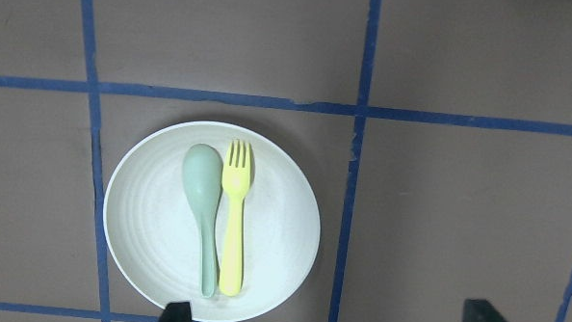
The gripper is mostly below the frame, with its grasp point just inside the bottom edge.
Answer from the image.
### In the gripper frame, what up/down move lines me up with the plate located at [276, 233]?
Down by 5.0 cm

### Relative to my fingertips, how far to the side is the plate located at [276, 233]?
Left by 3.5 cm

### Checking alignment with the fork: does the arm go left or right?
Left

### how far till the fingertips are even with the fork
26.6 cm

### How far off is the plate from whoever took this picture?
44.4 cm

